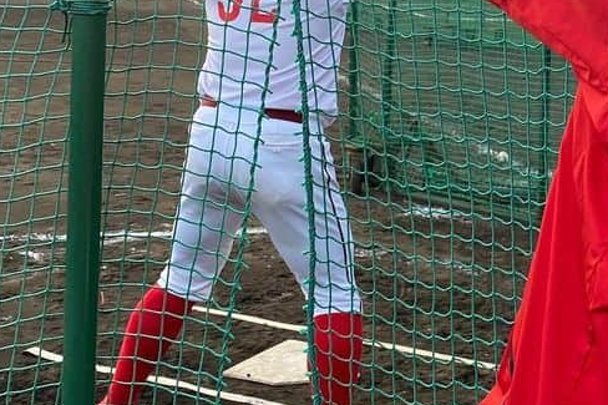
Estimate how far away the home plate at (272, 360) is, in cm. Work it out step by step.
Endpoints: (224, 371), (308, 366)
True span ≈ 37.1 cm
Span in pixels = √((308 - 224)² + (371 - 366)²) = 84 px
Focal length ≈ 1340 px
Depth = focal length × true span / span in pixels = 1340 × 37.1 / 84 = 591.8 cm
